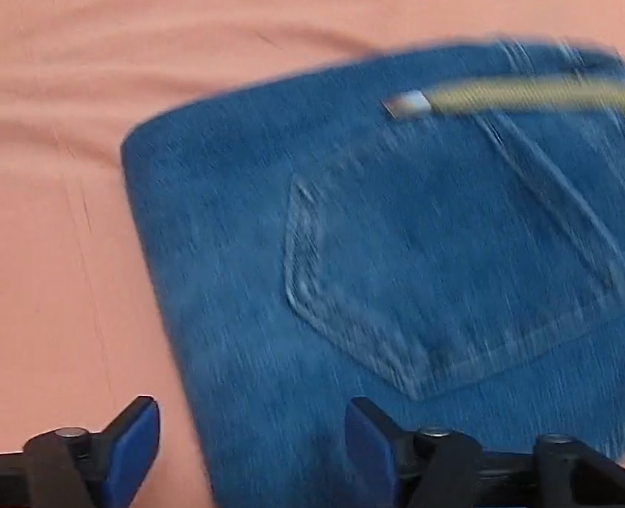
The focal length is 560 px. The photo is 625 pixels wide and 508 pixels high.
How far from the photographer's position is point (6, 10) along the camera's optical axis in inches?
17.08

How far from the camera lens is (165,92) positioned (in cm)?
34.4

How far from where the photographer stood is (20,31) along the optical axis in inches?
15.98

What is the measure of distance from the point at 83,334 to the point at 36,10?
1.144 ft

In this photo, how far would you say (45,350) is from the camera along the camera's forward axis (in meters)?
0.237

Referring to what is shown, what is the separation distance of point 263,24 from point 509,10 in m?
0.207

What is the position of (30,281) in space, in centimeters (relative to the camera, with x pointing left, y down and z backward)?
(14.5, 1.4, -25.9)

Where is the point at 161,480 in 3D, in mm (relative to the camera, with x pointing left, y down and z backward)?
(58, 90, -201)

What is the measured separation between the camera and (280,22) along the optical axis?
39.2cm

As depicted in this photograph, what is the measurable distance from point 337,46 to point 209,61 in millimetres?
91

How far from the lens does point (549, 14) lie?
41.5cm

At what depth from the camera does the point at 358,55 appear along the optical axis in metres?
0.366

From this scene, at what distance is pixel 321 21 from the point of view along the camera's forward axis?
39.2cm

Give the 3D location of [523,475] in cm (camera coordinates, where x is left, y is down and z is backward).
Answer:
(-3.8, 3.8, -8.7)

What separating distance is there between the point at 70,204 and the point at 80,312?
0.242 feet

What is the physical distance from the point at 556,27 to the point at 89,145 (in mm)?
375

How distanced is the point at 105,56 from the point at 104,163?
4.72 inches

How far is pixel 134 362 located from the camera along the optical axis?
234 millimetres
